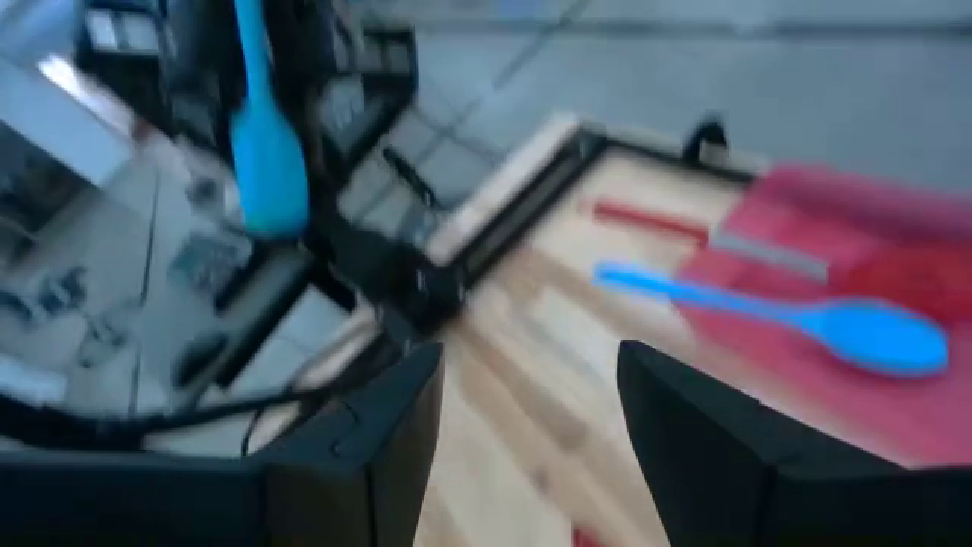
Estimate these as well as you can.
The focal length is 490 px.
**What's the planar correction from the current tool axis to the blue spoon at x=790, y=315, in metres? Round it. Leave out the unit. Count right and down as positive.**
[0.25, 0.12]

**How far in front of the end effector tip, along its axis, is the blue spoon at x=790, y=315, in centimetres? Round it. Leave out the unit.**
29

